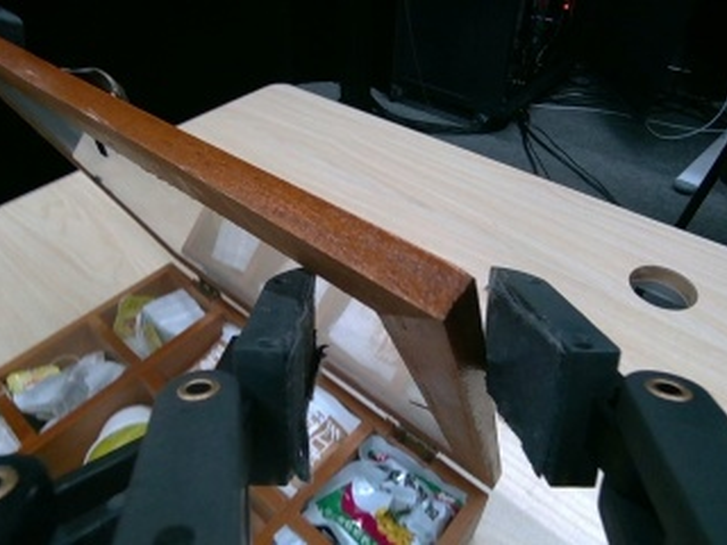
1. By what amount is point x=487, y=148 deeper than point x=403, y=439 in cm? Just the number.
148.5
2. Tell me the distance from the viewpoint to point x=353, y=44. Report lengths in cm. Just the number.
157.6
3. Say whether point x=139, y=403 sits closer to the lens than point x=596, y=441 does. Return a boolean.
false
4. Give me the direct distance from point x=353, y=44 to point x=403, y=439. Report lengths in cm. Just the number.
155.8
